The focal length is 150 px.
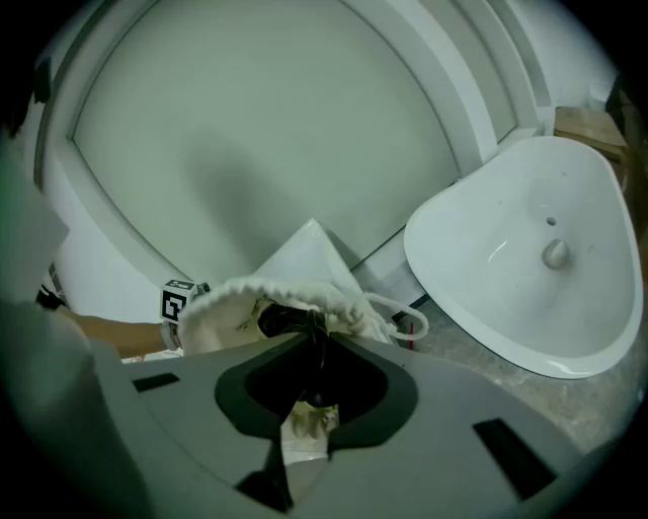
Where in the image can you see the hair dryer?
(290, 319)

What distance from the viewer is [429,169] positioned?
606 mm

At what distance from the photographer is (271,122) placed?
0.45 meters

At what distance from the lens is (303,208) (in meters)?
0.62

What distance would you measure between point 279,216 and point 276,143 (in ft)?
0.95

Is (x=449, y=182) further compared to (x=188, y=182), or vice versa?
(x=449, y=182)

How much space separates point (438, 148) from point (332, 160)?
56.4 centimetres

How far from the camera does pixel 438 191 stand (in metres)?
0.66

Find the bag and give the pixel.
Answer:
[238,300]

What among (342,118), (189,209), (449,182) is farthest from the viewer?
(449,182)

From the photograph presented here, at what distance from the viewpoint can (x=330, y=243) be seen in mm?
405

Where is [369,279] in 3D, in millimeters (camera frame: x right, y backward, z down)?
(221, -707, 109)

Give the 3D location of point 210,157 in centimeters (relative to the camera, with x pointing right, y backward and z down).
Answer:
(-44.4, -46.1, -39.0)

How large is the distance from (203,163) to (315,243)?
1.851 feet

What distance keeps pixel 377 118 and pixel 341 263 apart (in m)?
0.63

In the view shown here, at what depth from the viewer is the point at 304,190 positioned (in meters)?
0.59

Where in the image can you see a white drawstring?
[405,323]

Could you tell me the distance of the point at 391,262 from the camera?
68.0cm

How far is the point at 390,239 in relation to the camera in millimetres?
755

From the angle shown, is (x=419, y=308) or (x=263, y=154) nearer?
(x=263, y=154)
